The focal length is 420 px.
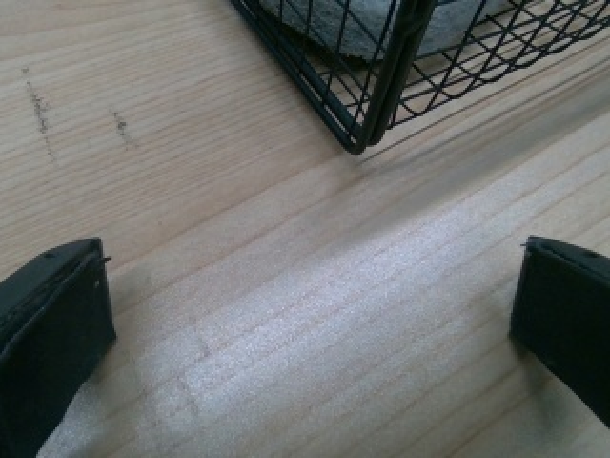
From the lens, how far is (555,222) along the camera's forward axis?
115 mm

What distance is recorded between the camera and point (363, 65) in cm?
13.7

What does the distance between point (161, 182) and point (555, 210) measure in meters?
0.107

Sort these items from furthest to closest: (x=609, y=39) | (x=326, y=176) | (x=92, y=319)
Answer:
(x=609, y=39), (x=326, y=176), (x=92, y=319)

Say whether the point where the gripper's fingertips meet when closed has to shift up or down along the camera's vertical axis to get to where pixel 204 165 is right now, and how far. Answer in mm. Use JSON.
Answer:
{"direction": "up", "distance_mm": 26}

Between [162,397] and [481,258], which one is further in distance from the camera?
[481,258]

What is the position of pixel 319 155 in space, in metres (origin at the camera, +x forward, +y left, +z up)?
(0.120, -0.004, 0.021)

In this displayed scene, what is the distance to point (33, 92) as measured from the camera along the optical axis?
0.122 metres

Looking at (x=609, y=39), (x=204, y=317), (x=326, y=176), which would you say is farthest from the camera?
(x=609, y=39)

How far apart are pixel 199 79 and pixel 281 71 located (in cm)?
2.7

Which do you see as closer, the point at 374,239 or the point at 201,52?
the point at 374,239

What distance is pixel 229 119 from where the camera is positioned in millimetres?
124

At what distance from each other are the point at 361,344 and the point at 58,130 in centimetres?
10.5

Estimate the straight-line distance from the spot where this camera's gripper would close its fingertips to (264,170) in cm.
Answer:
2.6

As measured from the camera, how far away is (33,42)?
132 mm

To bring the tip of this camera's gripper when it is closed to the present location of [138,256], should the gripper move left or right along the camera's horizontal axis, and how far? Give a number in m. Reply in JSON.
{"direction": "left", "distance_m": 0.042}

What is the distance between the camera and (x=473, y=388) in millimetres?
94

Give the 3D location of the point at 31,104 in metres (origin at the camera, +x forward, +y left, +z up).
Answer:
(0.121, 0.085, 0.039)

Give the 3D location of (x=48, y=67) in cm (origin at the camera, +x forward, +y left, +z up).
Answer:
(12.8, 8.4, 5.3)

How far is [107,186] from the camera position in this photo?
0.110m

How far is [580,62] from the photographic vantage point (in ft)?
0.474

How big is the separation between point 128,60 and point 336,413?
0.123 meters

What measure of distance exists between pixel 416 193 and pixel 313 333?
48mm

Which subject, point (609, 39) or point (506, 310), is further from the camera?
point (609, 39)

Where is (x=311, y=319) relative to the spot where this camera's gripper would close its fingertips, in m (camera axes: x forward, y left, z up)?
(-0.016, -0.002, -0.014)

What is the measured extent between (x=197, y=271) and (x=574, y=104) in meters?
0.125

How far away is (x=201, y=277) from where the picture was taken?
3.97 inches
